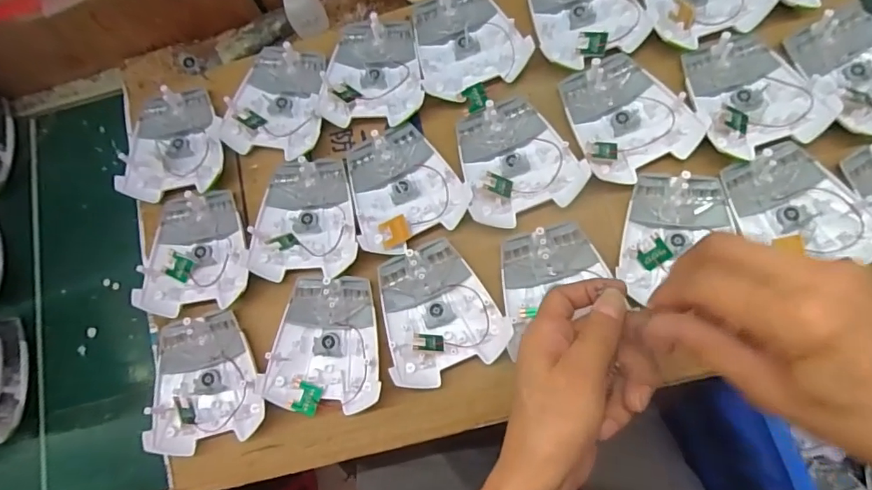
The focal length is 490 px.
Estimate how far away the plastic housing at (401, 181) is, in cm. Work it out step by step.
Endpoints: (402, 124), (401, 253)
Real size ≈ 11.4 cm
Size in pixels = √((402 − 401)² + (253 − 124)²) = 129 px
Depth = focal length × real size ÷ size in pixels = 490 × 11.4 ÷ 129 = 43.3 cm
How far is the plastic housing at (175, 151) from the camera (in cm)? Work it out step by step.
Endpoints: (161, 85), (161, 198)
Real size ≈ 11.0 cm
Size in pixels = 198 − 85 = 113 px
Depth = focal length × real size ÷ size in pixels = 490 × 11.0 ÷ 113 = 47.7 cm
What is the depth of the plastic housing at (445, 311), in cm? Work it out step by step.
Endpoints: (382, 263), (439, 386)
Real size ≈ 11.3 cm
Size in pixels = √((439 − 382)² + (386 − 263)²) = 136 px
Depth = focal length × real size ÷ size in pixels = 490 × 11.3 ÷ 136 = 40.7 cm
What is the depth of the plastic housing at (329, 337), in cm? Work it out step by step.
Endpoints: (311, 277), (311, 414)
Real size ≈ 11.5 cm
Size in pixels = 414 − 277 = 137 px
Depth = focal length × real size ÷ size in pixels = 490 × 11.5 ÷ 137 = 41.1 cm
